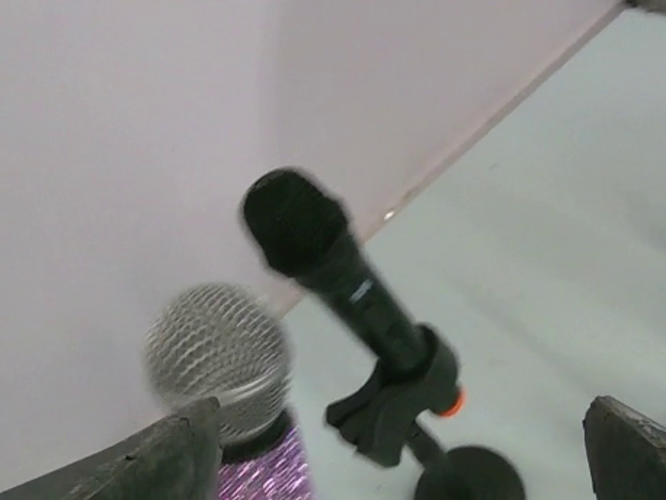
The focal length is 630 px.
Input: Gripper aimed at the slim purple-glitter microphone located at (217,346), within 2 inches? Write 1 for yes and 0 for no.
Output: 0
Input: How far to go forward till I'm level with the slim purple-glitter microphone? In inches, please. Roughly is fine.
Output: 2 inches
